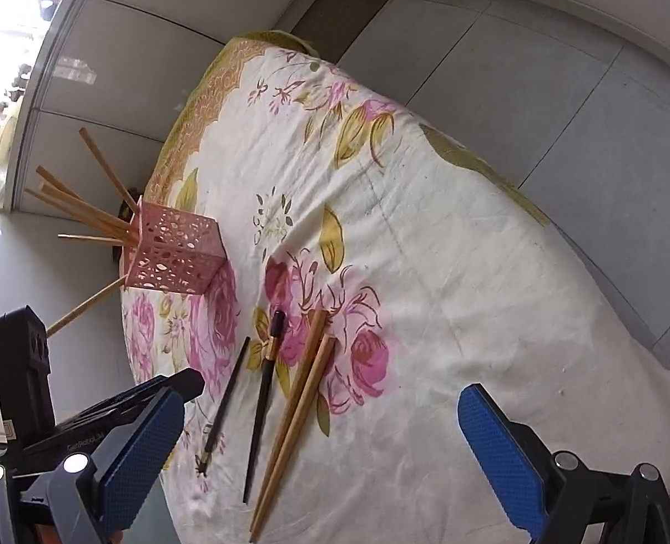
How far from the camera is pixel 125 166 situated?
101.8cm

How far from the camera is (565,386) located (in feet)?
0.401

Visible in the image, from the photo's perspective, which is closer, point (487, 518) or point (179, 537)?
point (487, 518)

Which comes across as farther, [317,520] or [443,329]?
[317,520]

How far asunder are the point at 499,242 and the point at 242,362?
248 millimetres

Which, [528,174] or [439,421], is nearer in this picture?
[439,421]

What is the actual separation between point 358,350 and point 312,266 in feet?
0.253

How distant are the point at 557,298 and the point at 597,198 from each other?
0.366 metres

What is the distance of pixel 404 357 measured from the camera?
0.190m

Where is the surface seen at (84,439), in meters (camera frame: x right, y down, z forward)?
(-0.138, 0.090, 0.134)

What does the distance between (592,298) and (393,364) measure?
118 mm

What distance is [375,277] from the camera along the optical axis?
0.700ft

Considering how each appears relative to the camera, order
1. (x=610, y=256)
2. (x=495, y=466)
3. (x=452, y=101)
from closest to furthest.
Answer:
1. (x=495, y=466)
2. (x=610, y=256)
3. (x=452, y=101)

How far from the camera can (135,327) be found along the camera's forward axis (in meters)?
0.572

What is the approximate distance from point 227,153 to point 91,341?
2.391 feet

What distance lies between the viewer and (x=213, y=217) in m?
0.404

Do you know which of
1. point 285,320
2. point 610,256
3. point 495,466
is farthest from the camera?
point 610,256

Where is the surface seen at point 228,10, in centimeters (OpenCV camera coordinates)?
(-32.6, -85.3, 82.3)

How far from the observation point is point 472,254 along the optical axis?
0.170 metres

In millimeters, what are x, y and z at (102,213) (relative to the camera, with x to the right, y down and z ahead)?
(-218, -59, 266)

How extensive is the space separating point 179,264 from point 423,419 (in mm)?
289

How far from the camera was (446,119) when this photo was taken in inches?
21.81

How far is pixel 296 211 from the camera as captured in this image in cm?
28.5
